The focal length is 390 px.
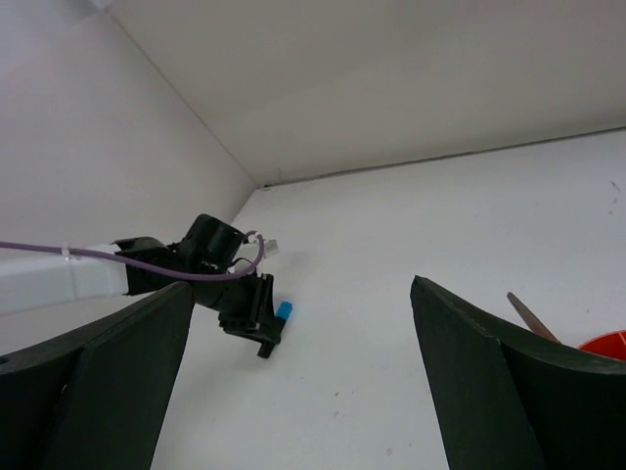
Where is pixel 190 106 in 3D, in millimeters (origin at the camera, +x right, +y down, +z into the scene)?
(-324, -341, 999)

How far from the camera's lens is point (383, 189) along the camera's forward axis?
79.7cm

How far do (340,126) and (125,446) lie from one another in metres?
0.804

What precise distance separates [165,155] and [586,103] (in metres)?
0.871

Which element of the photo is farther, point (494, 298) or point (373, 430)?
point (494, 298)

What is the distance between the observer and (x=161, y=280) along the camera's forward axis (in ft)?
1.586

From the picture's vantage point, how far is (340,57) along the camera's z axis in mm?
708

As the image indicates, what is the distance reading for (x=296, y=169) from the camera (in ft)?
3.328

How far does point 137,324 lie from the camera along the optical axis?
0.103m

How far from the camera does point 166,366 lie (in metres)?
0.123

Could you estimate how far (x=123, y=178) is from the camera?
87.8 cm

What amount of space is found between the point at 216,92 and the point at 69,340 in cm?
92.4

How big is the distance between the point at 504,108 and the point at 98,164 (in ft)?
2.689

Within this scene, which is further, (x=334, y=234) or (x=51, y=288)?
(x=334, y=234)

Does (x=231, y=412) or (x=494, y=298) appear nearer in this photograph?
(x=494, y=298)

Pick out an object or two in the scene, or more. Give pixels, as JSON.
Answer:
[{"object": "scissor blade", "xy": [533, 318]}]

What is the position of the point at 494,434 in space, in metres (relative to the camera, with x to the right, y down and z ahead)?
(0.038, 0.042, 0.081)

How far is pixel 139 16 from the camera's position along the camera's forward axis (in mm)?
835
